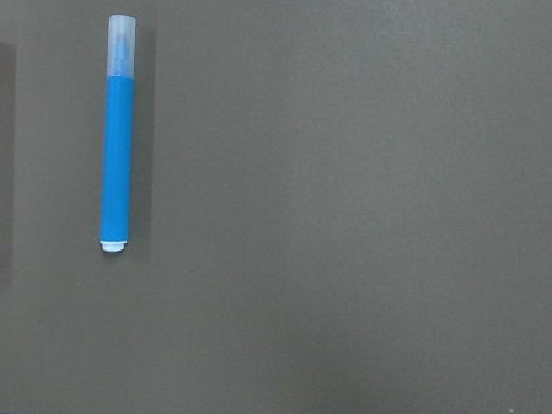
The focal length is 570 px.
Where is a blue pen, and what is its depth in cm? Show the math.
Pixel: (117, 135)
Edges: (113, 252), (122, 15)
Size in pixels = sqrt((122 - 113)^2 + (252 - 15)^2) = 237 px
True size ≈ 13.4 cm
Depth = focal length * true size / size in pixels = 570 * 13.4 / 237 = 32.2 cm
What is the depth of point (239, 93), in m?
0.32
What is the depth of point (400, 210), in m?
0.31
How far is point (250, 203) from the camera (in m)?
0.32
